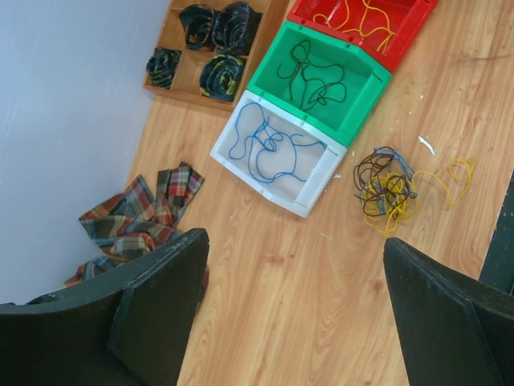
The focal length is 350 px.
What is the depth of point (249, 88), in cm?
53.9
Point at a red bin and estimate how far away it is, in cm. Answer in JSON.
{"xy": [378, 24], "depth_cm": 53.7}
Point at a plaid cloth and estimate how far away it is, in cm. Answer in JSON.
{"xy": [130, 223], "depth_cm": 69.1}
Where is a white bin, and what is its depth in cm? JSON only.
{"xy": [255, 150], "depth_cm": 60.3}
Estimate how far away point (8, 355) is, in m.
0.052
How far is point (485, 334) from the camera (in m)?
0.069
